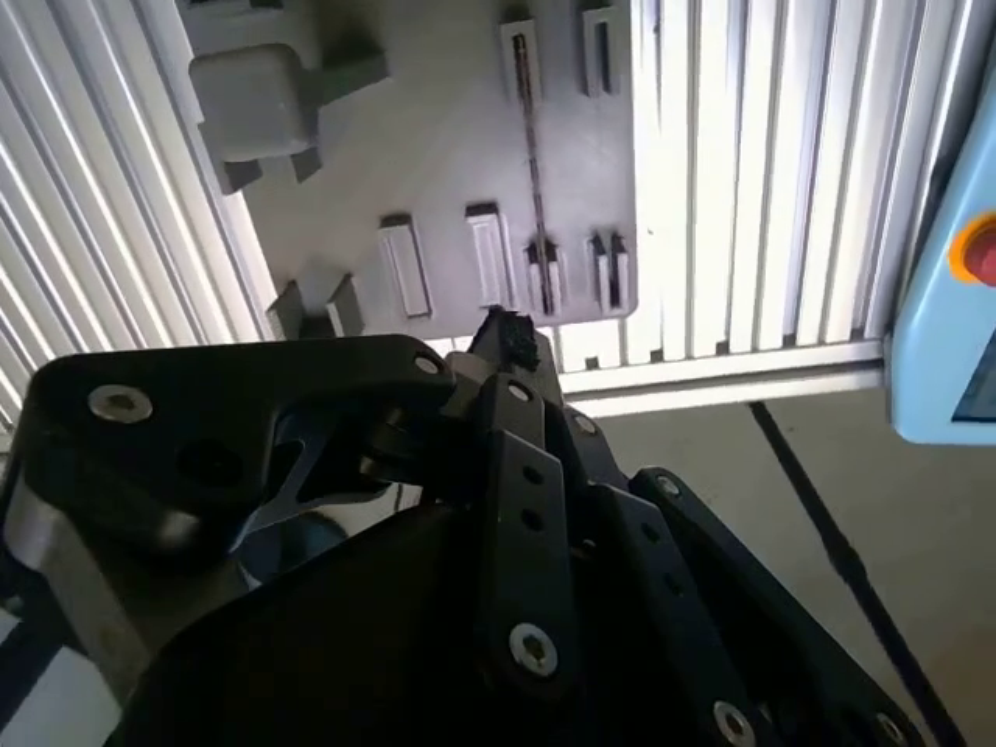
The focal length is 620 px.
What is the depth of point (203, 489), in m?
0.067
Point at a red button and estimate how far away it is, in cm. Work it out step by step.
Location: (981, 252)
Edges: (979, 234), (979, 280)
Size in the image = 280 - 234 = 46 px
Actual size ≈ 2.2 cm
Depth = focal length × actual size / size in the image = 620 × 2.2 / 46 = 29.7 cm
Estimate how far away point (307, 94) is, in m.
0.184
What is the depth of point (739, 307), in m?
0.359
